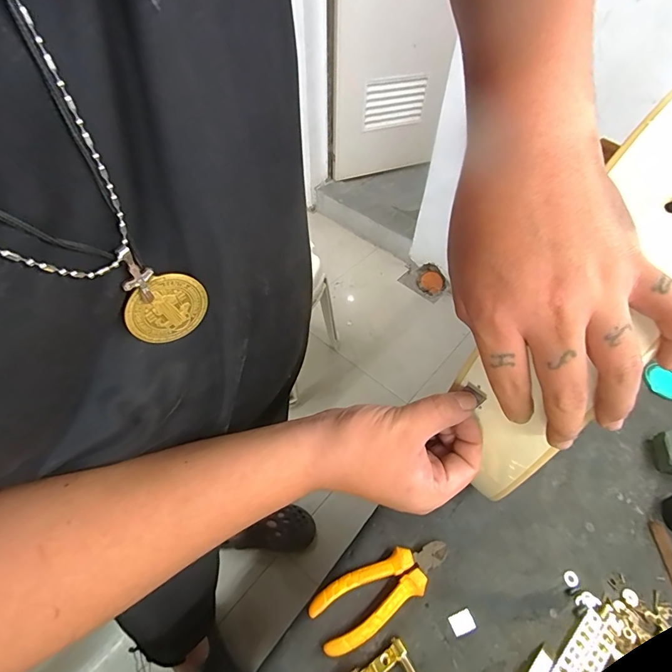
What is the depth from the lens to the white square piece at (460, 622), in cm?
41.3
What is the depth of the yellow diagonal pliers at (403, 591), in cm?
42.0
